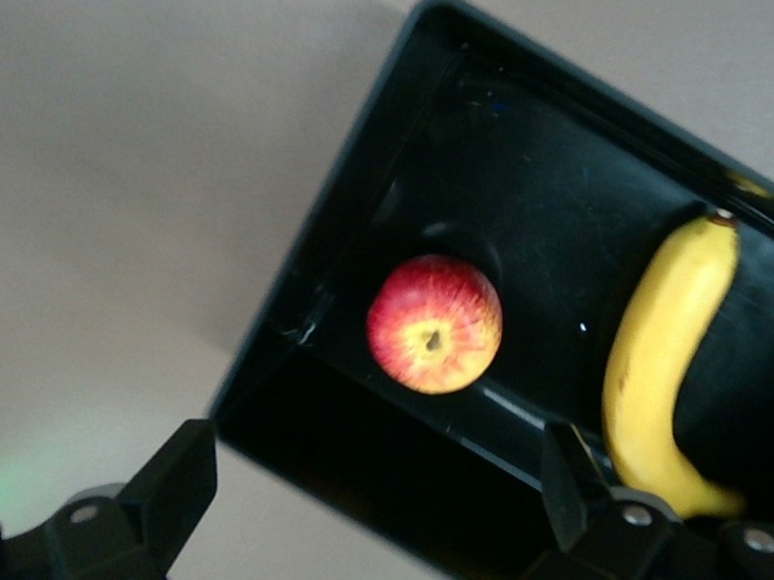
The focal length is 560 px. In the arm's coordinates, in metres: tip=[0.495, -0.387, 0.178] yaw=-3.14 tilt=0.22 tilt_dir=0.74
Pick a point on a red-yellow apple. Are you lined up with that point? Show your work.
Red-yellow apple: at (435, 310)
Going straight down, the gripper lands at: (432, 308)
Offset right in the image ≈ 0.001 m
Offset up in the image ≈ -0.001 m
Image right, in the arm's axes = (cos(yaw), sin(yaw)) = (cos(-3.14), sin(-3.14)) = (-1.000, -0.002)
Image up, in the arm's axes = (-sin(yaw), cos(yaw)) = (0.002, -1.000)
Move = offset right × image right + offset up × image up = 0.001 × (-1.000, -0.002) + (-0.001) × (0.002, -1.000) = (-0.001, 0.001) m
Goal = tip + move = (0.495, -0.387) + (-0.001, 0.001) = (0.494, -0.386) m
Length of the move = √((-0.001)² + 0.001²) = 0.001 m
Lined up (within 0.02 m)? 0.001 < 0.02, so yes
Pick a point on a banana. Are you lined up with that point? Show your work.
Banana: at (682, 289)
Going straight down, the gripper lands at: (432, 308)
Offset right in the image ≈ 0.126 m
Offset up in the image ≈ 0.005 m
Image right, in the arm's axes = (cos(yaw), sin(yaw)) = (cos(-3.14), sin(-3.14)) = (-1.000, -0.002)
Image up, in the arm's axes = (-sin(yaw), cos(yaw)) = (0.002, -1.000)
Move = offset right × image right + offset up × image up = 0.126 × (-1.000, -0.002) + 0.005 × (0.002, -1.000) = (-0.126, -0.005) m
Goal = tip + move = (0.495, -0.387) + (-0.126, -0.005) = (0.369, -0.392) m
Length of the move = √((-0.126)² + (-0.005)²) = 0.126 m
Lined up (within 0.02 m)? 0.126 ≥ 0.02, so no
